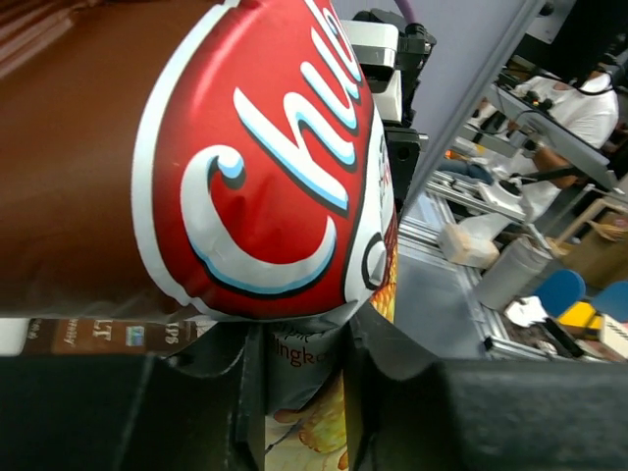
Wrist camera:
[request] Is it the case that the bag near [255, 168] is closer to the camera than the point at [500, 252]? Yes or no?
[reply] Yes.
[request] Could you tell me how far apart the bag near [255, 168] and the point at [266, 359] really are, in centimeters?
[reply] About 3.9 cm.
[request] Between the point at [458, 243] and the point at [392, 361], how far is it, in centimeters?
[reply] About 105.0 cm.
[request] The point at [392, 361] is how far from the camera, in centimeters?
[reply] About 7.1 cm.
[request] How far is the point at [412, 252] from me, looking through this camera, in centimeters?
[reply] About 102.6 cm.
